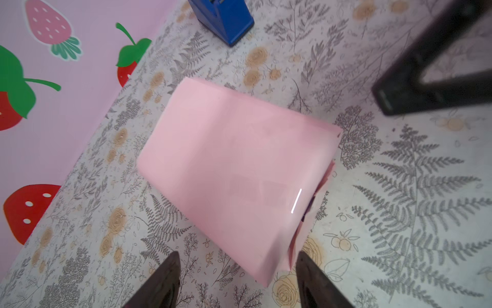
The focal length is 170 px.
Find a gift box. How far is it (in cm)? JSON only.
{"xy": [236, 156], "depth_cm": 15.7}
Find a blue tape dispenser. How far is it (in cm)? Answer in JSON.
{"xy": [224, 16], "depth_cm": 29.0}
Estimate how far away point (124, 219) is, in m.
0.31
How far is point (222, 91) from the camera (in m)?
0.18
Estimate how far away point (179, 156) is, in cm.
18.6
